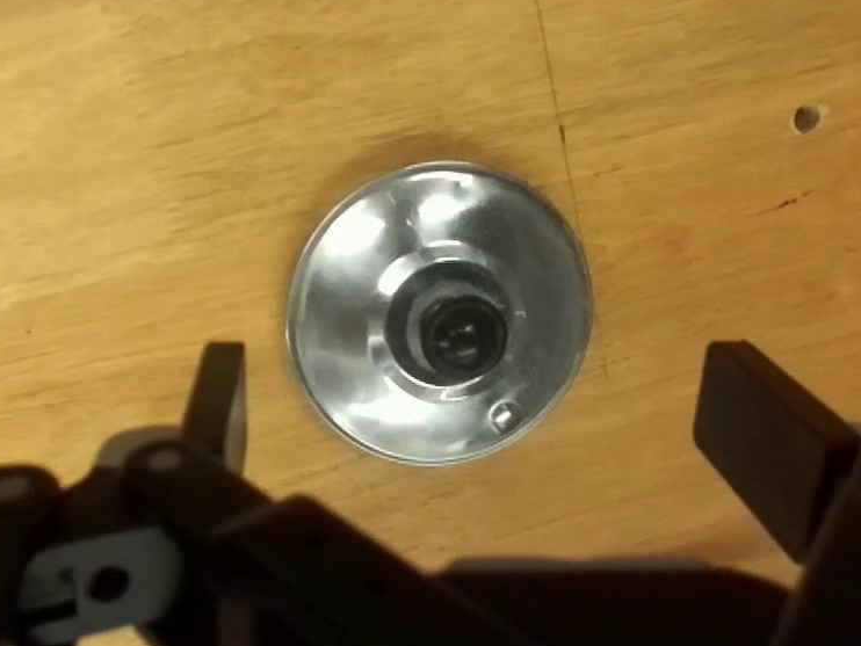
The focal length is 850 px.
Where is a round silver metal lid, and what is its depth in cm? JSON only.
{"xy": [440, 298], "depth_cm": 23.9}
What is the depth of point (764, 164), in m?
0.265
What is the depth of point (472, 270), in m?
0.241
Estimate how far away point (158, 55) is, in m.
0.239
